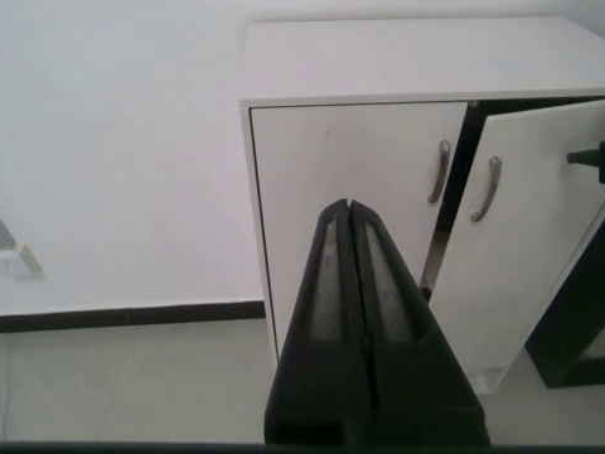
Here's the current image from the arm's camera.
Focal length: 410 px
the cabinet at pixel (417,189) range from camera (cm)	51
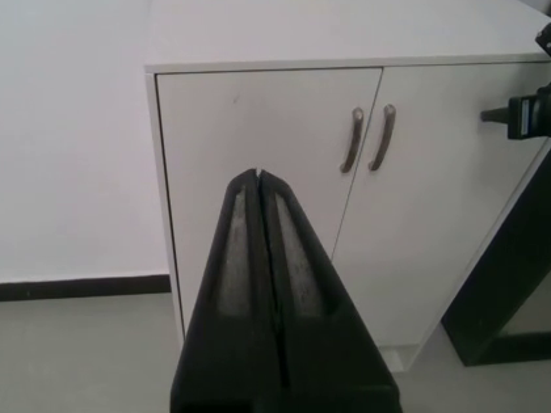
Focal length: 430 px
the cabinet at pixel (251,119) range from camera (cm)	47
